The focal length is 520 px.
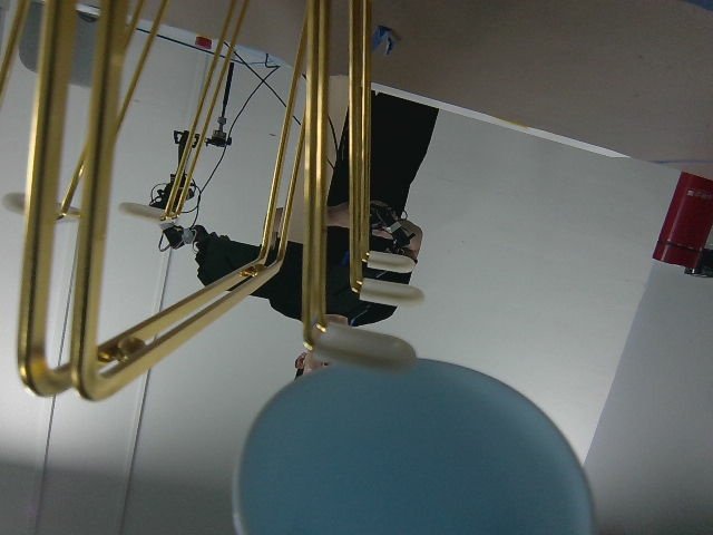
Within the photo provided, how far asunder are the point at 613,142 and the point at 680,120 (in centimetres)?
15.9

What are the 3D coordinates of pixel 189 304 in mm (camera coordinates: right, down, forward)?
(-59, 13, 184)

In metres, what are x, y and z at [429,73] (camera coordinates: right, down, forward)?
(0.068, -0.184, 0.484)

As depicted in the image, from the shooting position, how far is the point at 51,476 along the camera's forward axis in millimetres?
2624

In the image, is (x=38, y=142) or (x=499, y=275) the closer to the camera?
(x=38, y=142)

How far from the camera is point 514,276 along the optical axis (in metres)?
2.684

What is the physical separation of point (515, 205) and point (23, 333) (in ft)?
8.776

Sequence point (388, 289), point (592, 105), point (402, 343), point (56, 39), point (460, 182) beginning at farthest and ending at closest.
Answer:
point (460, 182), point (592, 105), point (388, 289), point (402, 343), point (56, 39)

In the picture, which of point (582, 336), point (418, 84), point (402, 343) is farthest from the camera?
point (582, 336)

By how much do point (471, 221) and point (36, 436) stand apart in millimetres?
2435

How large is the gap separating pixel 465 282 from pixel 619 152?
2047mm

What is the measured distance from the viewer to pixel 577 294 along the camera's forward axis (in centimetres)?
274.2

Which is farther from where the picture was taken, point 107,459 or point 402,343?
point 107,459

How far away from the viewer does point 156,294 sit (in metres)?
2.525

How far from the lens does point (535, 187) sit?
102.81 inches

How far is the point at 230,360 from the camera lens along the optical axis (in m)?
2.615

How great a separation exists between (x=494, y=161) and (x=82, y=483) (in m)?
2.654

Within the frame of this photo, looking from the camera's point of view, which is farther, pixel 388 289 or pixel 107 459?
pixel 107 459

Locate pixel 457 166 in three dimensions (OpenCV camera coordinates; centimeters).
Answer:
(49.7, -50.8, 255.3)

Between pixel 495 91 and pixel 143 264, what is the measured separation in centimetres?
231.4

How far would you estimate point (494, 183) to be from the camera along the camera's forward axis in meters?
2.586

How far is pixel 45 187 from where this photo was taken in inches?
4.14

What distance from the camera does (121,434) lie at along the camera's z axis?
8.618 feet
